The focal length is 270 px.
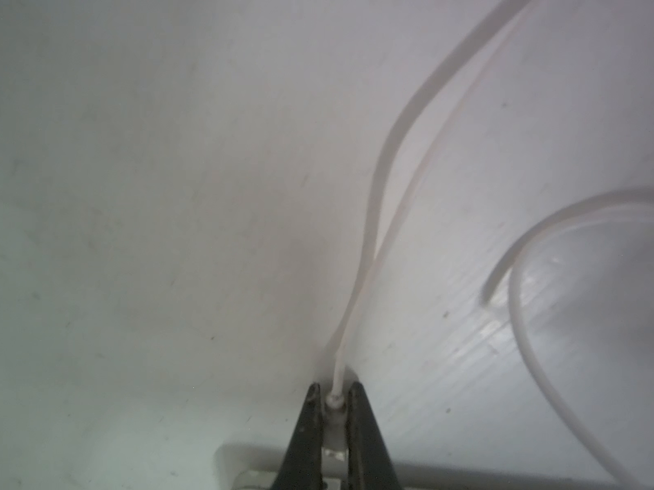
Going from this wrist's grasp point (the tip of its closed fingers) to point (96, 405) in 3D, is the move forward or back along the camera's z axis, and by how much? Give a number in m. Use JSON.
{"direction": "forward", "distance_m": 0.028}

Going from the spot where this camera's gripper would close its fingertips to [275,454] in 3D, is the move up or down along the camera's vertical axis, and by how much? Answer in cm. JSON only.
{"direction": "down", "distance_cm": 3.3}

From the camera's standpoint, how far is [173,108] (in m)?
0.073

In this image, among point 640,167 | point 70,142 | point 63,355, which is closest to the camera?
point 640,167

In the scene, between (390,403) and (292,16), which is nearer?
(292,16)

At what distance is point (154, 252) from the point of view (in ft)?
0.295

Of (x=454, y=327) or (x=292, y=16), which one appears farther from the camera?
(x=454, y=327)

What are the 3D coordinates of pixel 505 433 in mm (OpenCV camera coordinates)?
(62, 61, 93)

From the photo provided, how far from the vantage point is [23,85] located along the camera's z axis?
78mm

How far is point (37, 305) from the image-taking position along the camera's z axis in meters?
0.107

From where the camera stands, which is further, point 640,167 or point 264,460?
point 264,460

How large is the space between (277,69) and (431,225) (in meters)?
0.053

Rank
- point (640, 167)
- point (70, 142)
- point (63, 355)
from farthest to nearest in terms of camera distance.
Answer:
point (63, 355), point (70, 142), point (640, 167)

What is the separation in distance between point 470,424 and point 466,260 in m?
0.059

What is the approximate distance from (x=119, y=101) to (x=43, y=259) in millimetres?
63

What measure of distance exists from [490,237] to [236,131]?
7.1 cm

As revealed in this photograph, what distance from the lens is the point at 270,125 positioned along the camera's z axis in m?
0.070

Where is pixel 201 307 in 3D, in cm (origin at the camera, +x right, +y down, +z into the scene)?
(-4.2, 2.0, 9.5)

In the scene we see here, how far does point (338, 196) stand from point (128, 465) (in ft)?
0.530

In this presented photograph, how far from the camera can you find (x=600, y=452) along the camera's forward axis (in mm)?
88

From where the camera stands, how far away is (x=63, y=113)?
0.258 feet

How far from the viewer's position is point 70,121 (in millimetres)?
79

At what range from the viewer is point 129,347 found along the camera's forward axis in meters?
0.107

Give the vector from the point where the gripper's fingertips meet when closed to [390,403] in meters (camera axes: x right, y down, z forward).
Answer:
(0.018, 0.003, 0.001)

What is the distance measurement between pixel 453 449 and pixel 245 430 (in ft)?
0.267

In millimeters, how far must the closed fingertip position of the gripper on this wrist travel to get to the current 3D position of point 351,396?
10

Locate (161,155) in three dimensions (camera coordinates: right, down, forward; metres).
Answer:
(-0.046, -0.023, 0.078)
